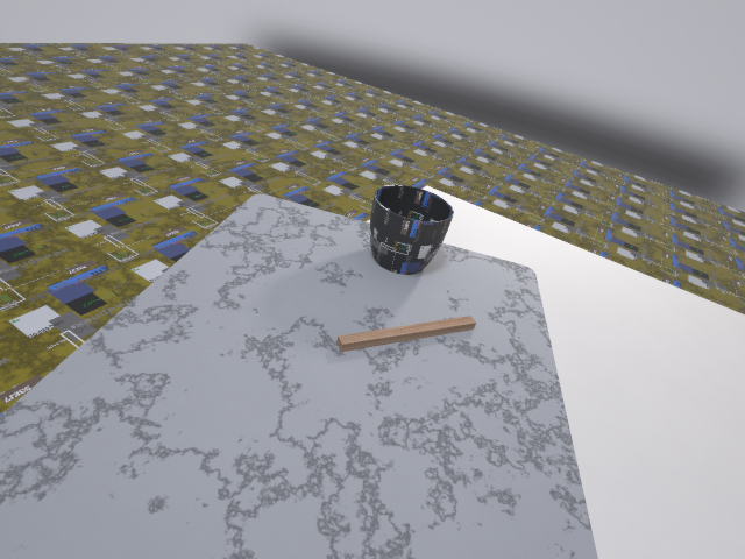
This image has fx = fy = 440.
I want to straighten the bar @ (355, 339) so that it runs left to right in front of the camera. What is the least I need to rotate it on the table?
24 deg

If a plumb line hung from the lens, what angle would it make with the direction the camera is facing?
56 deg

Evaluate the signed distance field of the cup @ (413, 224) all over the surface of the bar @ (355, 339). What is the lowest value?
0.086 metres

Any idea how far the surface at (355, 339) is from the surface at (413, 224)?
0.148 metres

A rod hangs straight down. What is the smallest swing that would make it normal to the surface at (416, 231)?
88 deg

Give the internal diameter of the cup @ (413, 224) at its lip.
0.092 metres

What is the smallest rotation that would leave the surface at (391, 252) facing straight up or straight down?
78 deg

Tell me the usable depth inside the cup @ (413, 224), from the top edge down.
0.075 metres

